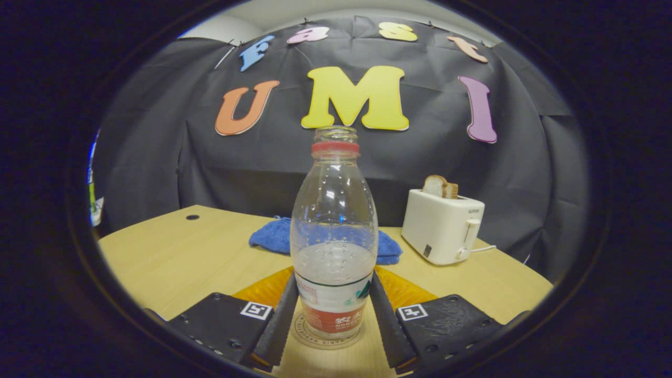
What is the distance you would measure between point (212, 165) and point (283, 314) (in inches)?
31.42

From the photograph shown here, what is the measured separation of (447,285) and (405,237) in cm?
22.7

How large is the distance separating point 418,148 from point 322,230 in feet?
1.538

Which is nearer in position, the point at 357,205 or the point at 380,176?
the point at 357,205

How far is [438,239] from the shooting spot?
290 mm

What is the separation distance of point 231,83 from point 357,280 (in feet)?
3.498

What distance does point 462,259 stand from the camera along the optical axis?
0.272 metres

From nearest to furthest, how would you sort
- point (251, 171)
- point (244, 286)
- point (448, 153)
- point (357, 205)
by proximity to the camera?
point (357, 205)
point (244, 286)
point (448, 153)
point (251, 171)

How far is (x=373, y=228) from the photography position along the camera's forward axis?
0.320ft

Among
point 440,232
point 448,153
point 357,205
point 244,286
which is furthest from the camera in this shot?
point 448,153

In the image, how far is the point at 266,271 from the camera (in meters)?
0.249

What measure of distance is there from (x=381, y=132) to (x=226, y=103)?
29.67 inches

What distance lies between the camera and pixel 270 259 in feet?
0.966

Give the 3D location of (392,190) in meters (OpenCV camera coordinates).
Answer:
(0.162, -0.009, 0.488)

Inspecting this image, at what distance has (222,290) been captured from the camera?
175 mm

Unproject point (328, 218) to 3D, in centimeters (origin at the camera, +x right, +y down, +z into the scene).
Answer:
(-0.5, 1.5, 8.7)

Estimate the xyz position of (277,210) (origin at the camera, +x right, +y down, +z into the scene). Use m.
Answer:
(-0.212, 0.070, 0.569)

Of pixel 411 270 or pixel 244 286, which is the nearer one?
pixel 244 286

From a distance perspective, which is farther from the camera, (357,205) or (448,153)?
(448,153)

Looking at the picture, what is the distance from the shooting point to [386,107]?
45.0cm

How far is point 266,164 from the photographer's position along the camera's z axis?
1.795 ft

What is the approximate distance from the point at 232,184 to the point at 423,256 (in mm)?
708

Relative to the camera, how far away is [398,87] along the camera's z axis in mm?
429
